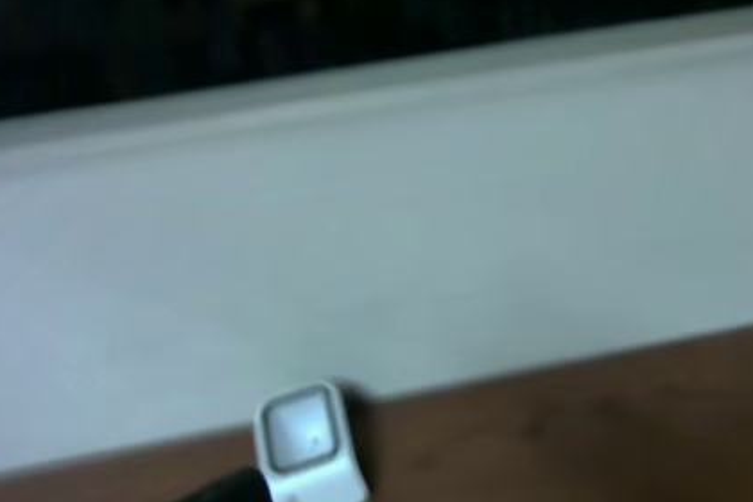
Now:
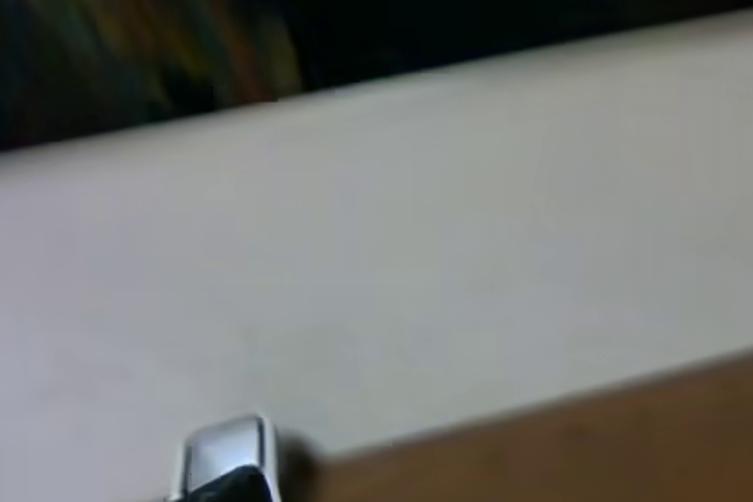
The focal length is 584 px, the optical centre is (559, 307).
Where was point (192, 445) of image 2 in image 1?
[267, 410]
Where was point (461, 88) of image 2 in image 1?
[536, 83]
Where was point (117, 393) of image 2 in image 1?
[180, 351]
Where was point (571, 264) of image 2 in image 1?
[621, 250]
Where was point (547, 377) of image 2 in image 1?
[583, 338]
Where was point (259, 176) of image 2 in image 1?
[312, 167]
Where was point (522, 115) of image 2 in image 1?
[597, 113]
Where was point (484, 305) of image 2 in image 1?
[534, 283]
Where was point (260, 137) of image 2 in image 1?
[313, 127]
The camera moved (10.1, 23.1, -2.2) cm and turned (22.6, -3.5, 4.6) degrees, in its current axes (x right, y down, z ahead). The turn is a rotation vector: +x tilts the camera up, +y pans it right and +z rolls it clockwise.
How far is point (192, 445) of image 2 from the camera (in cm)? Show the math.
Same point in image 1: (267, 410)
Lens distortion: small
With the camera's turn undone = (267, 410) rotated by (-22.6, 3.5, -4.6) degrees = (285, 700)
Parallax in y = 700 - 445 = 255 px
Pixels from centre = 700 - 307 = 393 px
Depth = (focal length * move down - pixels from centre * move ahead) / parallax = (584 * 23.1 - 393 * (-2.2)) / 255 = (13490.4 - (-864.6)) / 255 = 14355 / 255 = 56.3 cm
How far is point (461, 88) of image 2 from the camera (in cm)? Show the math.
Same point in image 1: (536, 83)
Lens distortion: small
With the camera's turn undone = (536, 83) rotated by (-22.6, 3.5, -4.6) degrees = (565, 324)
Parallax in y = 324 - 88 = 236 px
Pixels from centre = 324 - 307 = 17 px
Depth = (focal length * move down - pixels from centre * move ahead) / parallax = (584 * 23.1 - 17 * (-2.2)) / 236 = (13490.4 - (-37.4)) / 236 = 13527.8 / 236 = 57.3 cm
